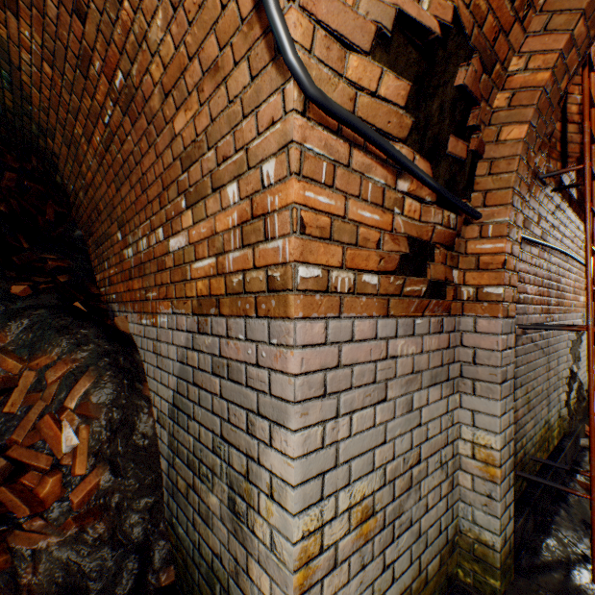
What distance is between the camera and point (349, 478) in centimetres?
119

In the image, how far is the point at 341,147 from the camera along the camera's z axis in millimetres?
1108

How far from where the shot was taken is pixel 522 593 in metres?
1.70

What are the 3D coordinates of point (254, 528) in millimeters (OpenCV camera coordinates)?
(-166, 890, 1178)

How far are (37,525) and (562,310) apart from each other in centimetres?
549

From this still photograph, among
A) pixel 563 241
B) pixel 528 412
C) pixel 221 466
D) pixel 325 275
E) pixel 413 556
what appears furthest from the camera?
pixel 563 241

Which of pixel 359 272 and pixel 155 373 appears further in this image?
pixel 155 373

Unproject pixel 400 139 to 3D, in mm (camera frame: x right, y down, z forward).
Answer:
(432, -660, 1291)

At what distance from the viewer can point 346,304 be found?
3.84ft

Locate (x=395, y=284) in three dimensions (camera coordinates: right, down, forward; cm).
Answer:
(43, -6, 135)

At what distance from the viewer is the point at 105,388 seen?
2.13 metres

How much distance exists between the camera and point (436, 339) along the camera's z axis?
1660mm

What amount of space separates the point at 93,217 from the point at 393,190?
3527 mm

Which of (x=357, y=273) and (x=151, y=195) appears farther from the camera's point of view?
(x=151, y=195)

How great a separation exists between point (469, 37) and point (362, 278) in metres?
1.25

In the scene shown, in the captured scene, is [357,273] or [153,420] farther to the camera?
[153,420]

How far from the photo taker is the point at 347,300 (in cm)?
117

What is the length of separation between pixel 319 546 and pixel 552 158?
3.53 metres

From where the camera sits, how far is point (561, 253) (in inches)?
137

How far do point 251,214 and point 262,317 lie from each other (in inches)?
15.5

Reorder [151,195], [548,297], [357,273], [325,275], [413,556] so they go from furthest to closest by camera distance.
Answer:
[548,297] > [151,195] > [413,556] > [357,273] > [325,275]

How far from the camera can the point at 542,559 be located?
7.33 feet

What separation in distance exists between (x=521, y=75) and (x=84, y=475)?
3469 millimetres
